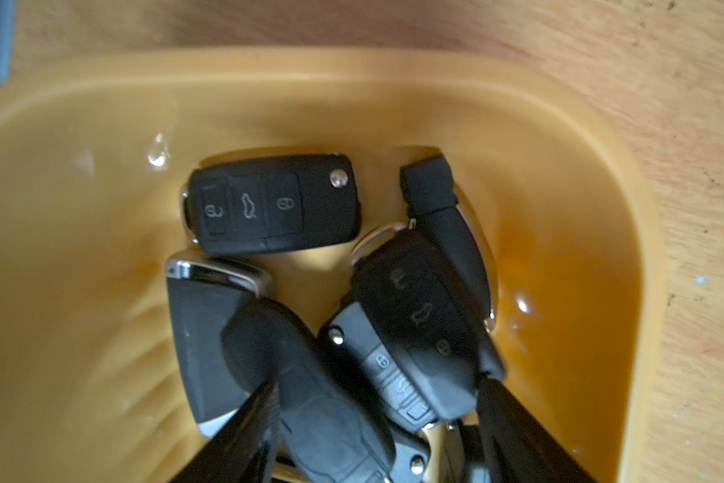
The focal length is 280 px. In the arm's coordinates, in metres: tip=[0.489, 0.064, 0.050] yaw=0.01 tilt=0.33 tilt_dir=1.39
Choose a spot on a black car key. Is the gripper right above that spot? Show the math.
Black car key: at (276, 204)
Where the gripper would land: (371, 360)
Offset right in the picture ≈ -0.034 m
Offset up in the picture ≈ 0.058 m
Picture right, in the arm's axes = (cos(yaw), sin(yaw)) = (cos(0.01), sin(0.01)) = (1.000, 0.010)
Picture up, in the arm's axes = (-sin(yaw), cos(yaw)) = (-0.010, 1.000)
Move = offset right × picture right + offset up × picture up = -0.034 × (1.000, 0.010) + 0.058 × (-0.010, 1.000) = (-0.035, 0.058) m
Goal = tip + move = (0.489, 0.064) + (-0.035, 0.058) = (0.454, 0.122) m
Distance to move = √((-0.035)² + 0.058²) = 0.068 m
Lined up (within 0.02 m)? 0.068 ≥ 0.02, so no
